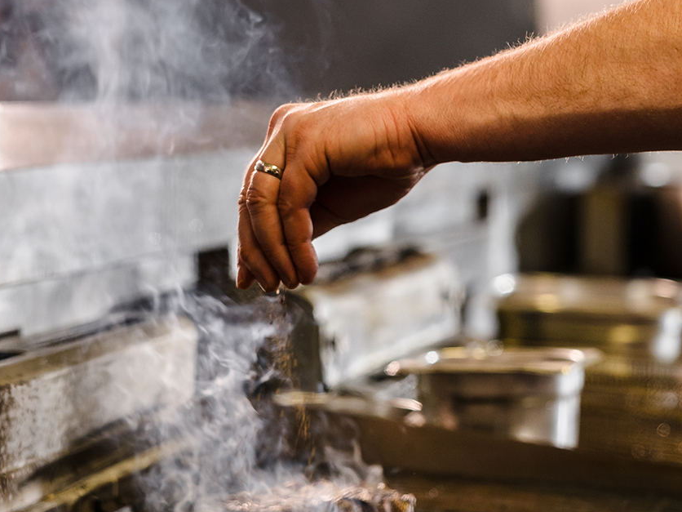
**At what distance from the camera does the second grilled steak at (331,505) appear (cm)? Leave out the unit.**
110.8

